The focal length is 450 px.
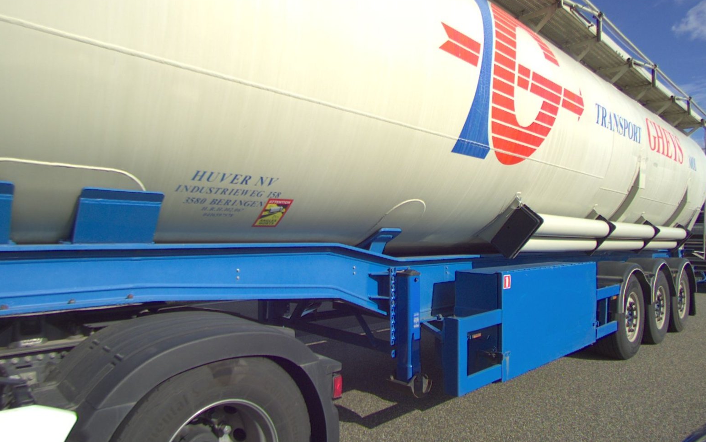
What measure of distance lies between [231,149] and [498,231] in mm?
2946

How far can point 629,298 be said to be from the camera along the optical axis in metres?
5.46

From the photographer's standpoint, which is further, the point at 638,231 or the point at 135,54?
the point at 638,231

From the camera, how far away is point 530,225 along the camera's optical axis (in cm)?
405

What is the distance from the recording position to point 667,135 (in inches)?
258

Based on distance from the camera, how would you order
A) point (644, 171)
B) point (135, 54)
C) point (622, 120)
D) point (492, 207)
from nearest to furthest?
1. point (135, 54)
2. point (492, 207)
3. point (622, 120)
4. point (644, 171)

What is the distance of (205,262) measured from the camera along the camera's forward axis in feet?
7.91

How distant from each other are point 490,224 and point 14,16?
3833 mm

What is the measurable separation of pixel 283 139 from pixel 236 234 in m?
0.67

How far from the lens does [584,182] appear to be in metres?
4.87

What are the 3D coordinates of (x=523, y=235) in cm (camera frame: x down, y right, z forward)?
(12, 146, 402)

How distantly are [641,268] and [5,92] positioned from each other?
646 cm

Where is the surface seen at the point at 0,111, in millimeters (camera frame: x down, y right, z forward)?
(-365, -1217, 1475)

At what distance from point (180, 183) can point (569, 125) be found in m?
3.57

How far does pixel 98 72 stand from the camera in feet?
5.30

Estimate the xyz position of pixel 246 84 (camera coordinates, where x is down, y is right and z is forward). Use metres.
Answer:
(-0.59, -0.49, 2.02)

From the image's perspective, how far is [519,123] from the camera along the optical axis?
3.66m

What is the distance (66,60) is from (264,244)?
4.50 ft

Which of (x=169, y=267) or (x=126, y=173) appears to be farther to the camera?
(x=169, y=267)

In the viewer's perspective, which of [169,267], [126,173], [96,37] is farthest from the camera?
[169,267]

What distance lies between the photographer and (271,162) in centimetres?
231

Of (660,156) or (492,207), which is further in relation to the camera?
(660,156)

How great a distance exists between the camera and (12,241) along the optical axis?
5.66 feet
